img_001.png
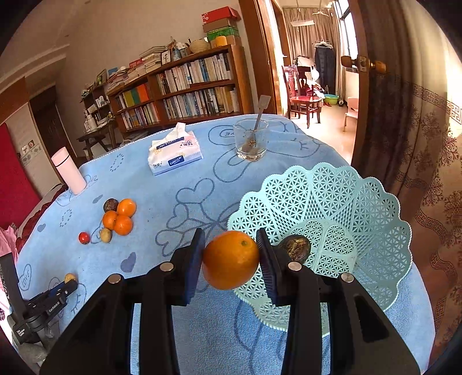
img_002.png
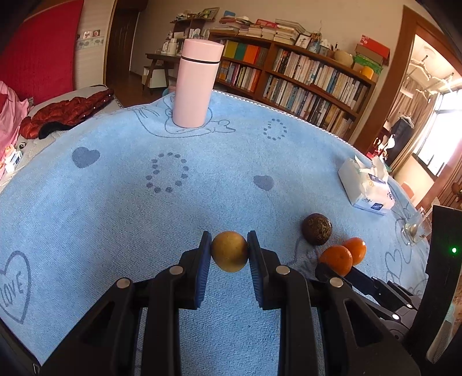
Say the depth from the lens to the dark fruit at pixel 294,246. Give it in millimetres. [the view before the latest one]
I'd estimate 180 mm.
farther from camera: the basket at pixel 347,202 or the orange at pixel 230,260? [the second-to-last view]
The basket is the more distant one.
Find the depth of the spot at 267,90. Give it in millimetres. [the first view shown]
Roughly 1189 mm from the viewpoint.
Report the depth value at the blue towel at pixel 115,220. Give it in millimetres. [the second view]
140 mm, roughly.
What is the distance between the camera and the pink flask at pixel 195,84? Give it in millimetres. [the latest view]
242 mm, roughly.
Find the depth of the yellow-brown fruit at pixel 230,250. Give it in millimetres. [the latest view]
Estimated at 108 mm.
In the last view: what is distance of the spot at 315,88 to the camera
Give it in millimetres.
I'd say 1009 mm.
